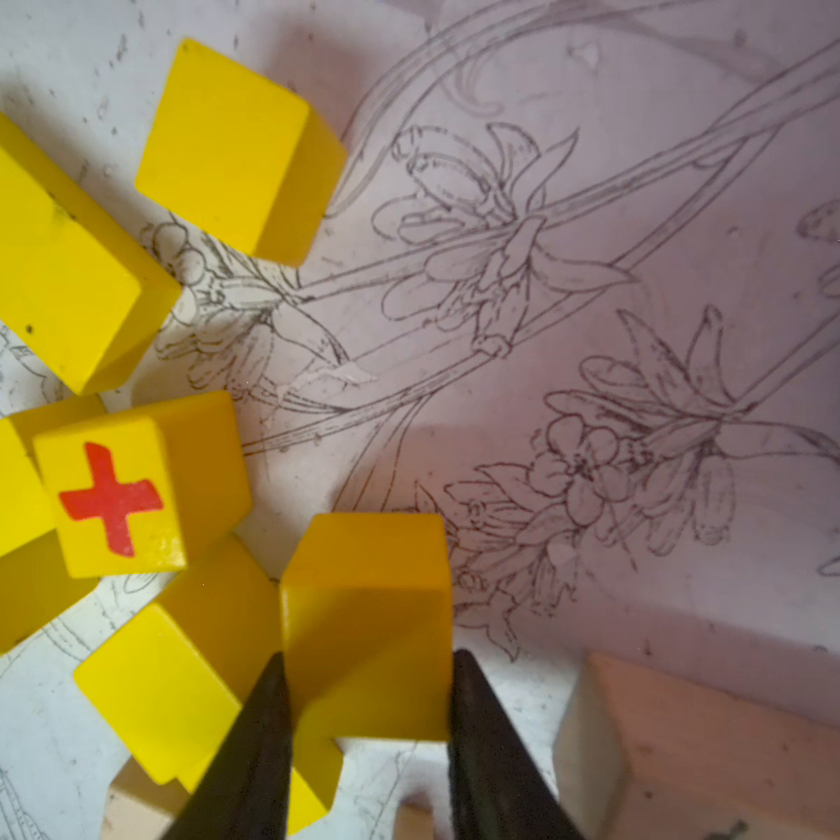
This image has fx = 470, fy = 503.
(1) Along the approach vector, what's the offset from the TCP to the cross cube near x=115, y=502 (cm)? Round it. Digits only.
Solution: 1
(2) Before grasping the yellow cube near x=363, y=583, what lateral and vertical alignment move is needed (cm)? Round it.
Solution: 0 left, 3 up
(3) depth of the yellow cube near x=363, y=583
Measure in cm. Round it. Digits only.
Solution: 8
